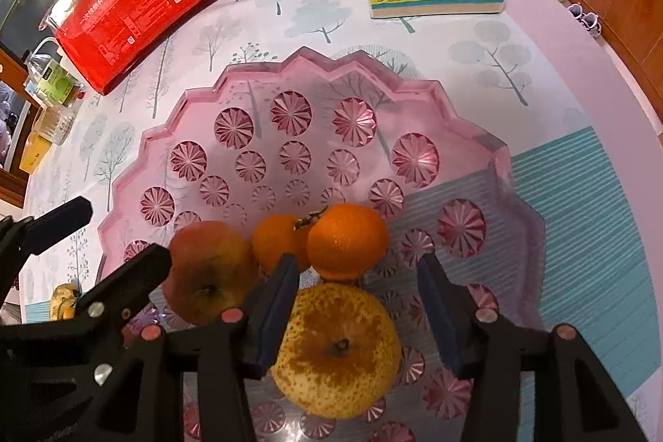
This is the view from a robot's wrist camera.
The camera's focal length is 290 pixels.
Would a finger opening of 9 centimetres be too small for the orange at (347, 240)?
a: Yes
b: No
b
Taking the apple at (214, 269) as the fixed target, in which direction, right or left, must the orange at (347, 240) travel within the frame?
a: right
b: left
b
